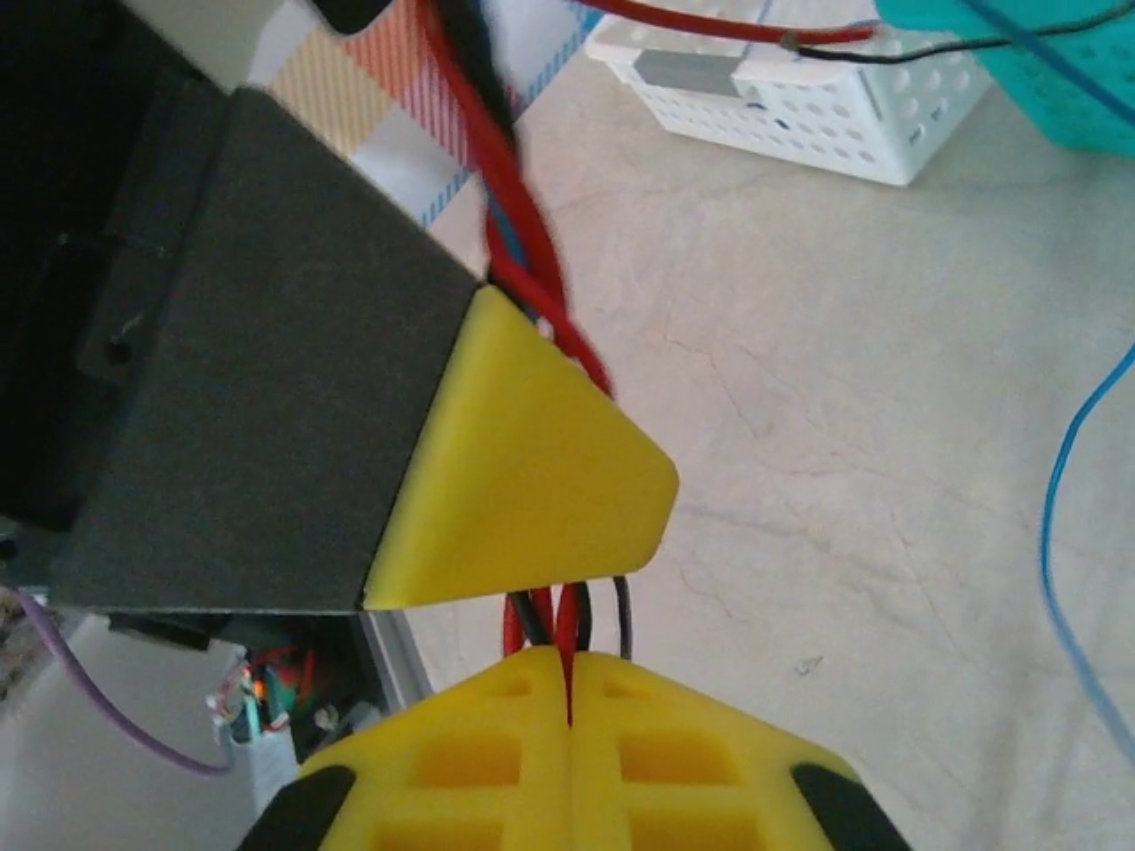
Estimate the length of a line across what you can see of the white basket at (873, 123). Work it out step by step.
Real span ≈ 18.1 cm
Opposite edges: (631, 88), (958, 122)
Span in the image = √((958 - 631)² + (122 - 88)²) = 329 px
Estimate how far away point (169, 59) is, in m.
0.08
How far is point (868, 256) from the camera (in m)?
0.33
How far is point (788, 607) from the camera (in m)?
0.28
